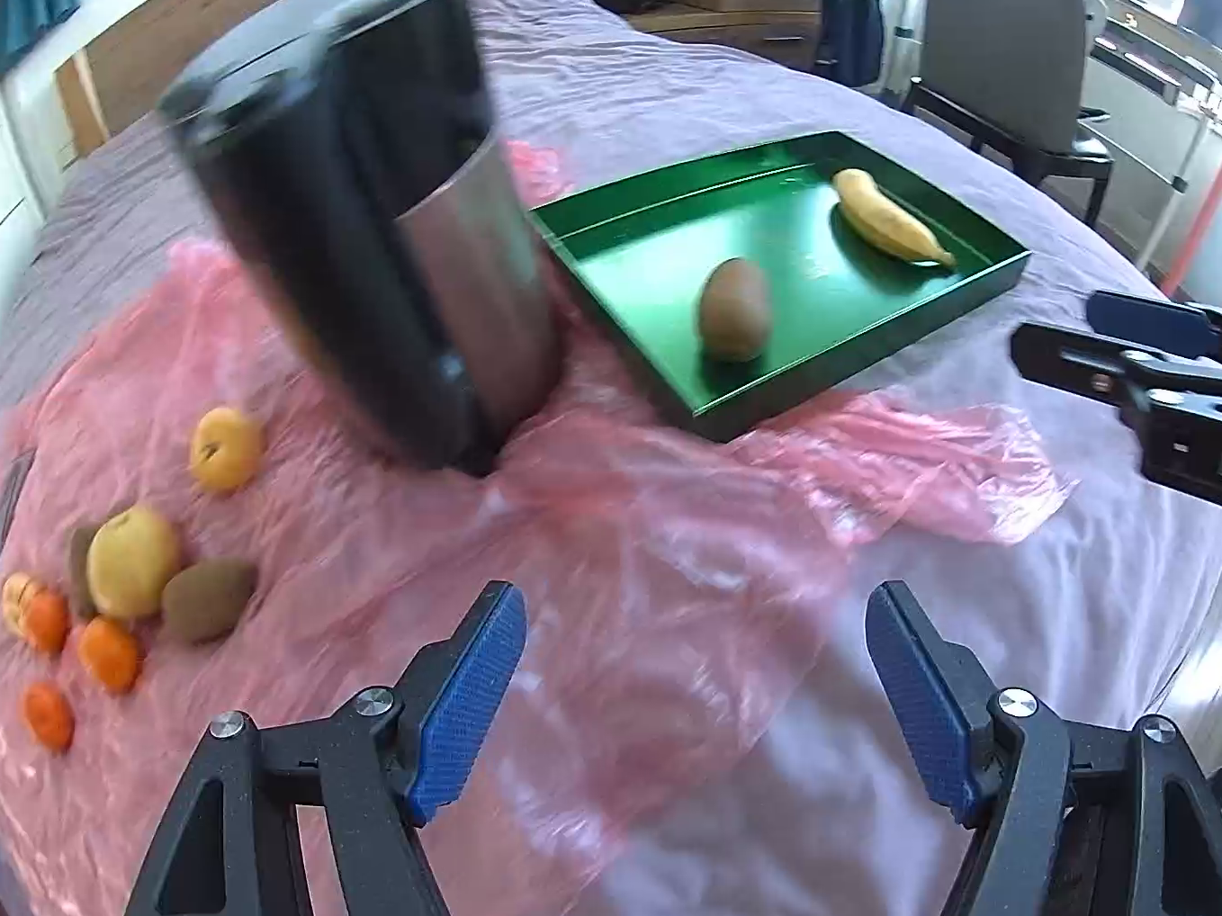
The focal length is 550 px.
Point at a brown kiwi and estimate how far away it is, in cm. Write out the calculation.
Location: (735, 309)
Edges: (697, 309), (771, 309)
Size in the image = 771 - 697 = 74 px
Actual size ~ 4.0 cm
Depth = focal length * actual size / size in the image = 550 * 4.0 / 74 = 29.7 cm
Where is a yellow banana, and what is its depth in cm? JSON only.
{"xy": [891, 226], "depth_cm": 34.8}
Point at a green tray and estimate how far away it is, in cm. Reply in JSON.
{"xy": [822, 285], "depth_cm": 34.9}
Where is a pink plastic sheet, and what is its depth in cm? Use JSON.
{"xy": [643, 539], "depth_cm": 22.2}
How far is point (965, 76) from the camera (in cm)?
88.1
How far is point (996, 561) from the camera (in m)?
0.226
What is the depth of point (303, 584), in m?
0.211
